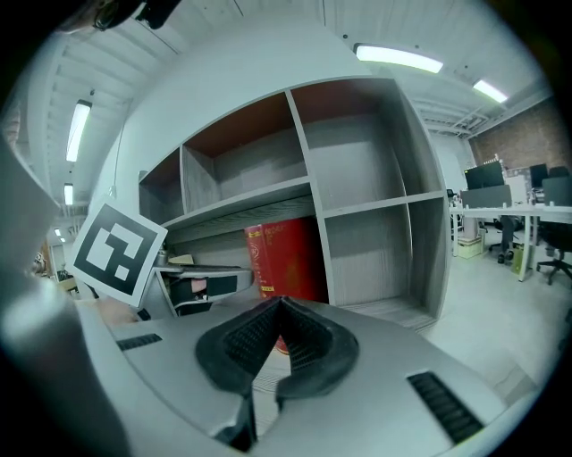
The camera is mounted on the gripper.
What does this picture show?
A wide-angle view from a gripper facing a grey shelving unit with a red book on it, in a bright office space with desks and chairs on the right.
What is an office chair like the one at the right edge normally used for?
It is used for sitting at a desk.
Quick check: how far is the point at pixel column 287, row 253 from point column 353, row 164? (in millimetres) Roughly is fine.
282 millimeters
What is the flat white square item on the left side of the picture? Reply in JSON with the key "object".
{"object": "black and white square marker tag"}
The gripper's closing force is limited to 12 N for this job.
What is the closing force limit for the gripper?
12 N
